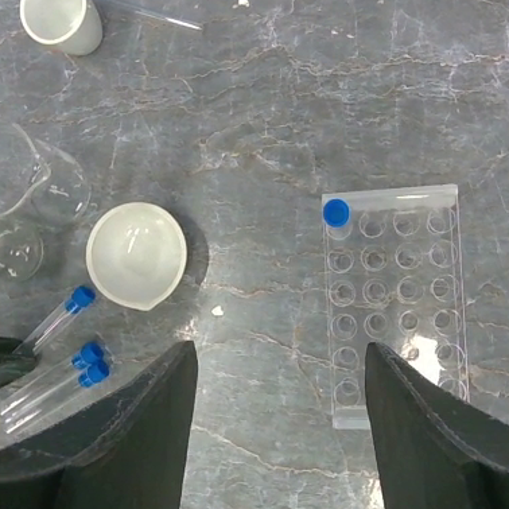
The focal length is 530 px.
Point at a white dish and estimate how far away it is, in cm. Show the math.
Pixel: (135, 248)
Edge pixels: (113, 301), (160, 207)
Apparent size = √((160 - 113)² + (301 - 207)²) = 105 px
Physical size ≈ 6.6 cm
Depth = focal length · physical size / apparent size = 530 · 6.6 / 105 = 33.3 cm
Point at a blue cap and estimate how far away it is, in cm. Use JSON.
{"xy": [335, 210], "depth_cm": 24.5}
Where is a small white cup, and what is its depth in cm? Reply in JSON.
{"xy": [61, 16], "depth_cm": 33.7}
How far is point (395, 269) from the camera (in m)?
0.32
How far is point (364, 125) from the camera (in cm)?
33.0
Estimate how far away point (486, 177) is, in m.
0.32
